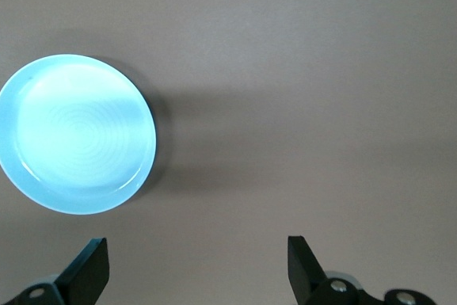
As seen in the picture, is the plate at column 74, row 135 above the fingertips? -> yes
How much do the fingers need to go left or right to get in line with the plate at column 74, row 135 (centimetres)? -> 15.6 cm to the left
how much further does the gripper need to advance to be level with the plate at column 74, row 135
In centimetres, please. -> 20.1 cm
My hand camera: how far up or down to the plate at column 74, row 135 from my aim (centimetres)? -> 3.2 cm up
